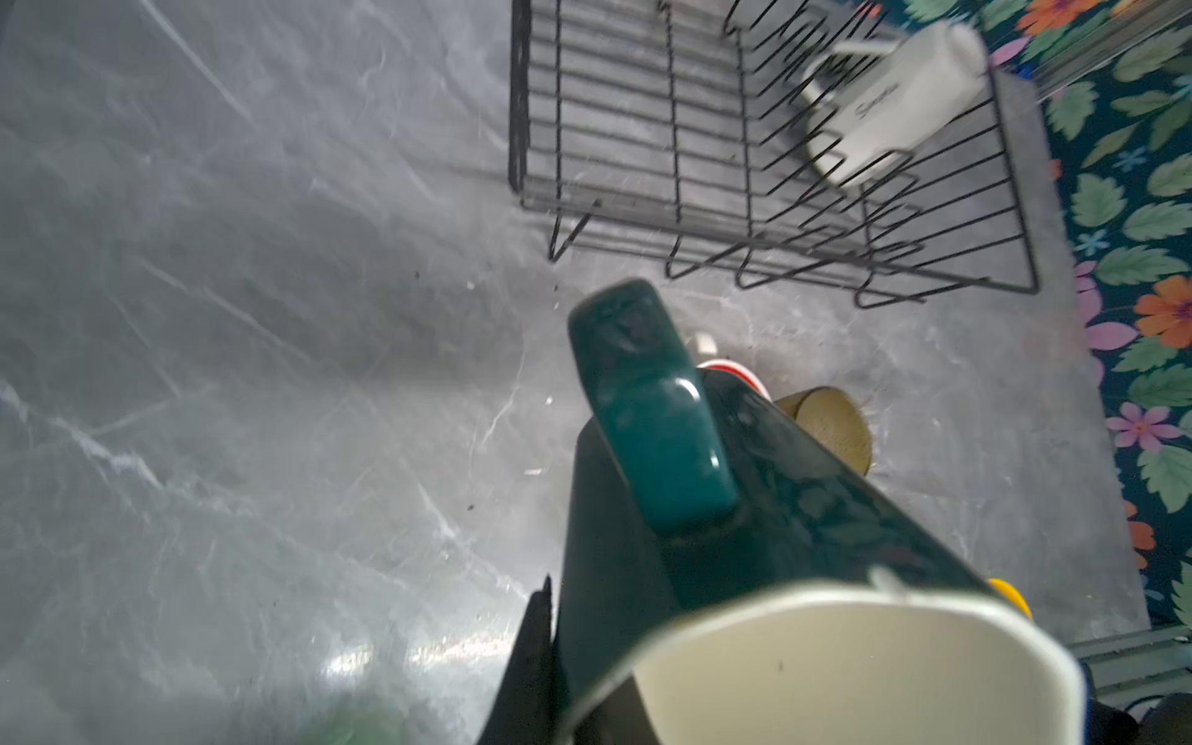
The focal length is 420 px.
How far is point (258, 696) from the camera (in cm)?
24.8
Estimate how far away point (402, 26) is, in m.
0.343
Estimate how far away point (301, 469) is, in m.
0.274
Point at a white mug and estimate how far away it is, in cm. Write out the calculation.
Position in the image: (925, 84)
Opposite edges: (857, 40), (924, 140)
Apparent size = sqrt((924 - 857)**2 + (140 - 40)**2) = 120 px
Actual size ~ 10.2 cm
Distance from the camera = focal length * actual size / apparent size = 420 * 10.2 / 120 = 35.7 cm
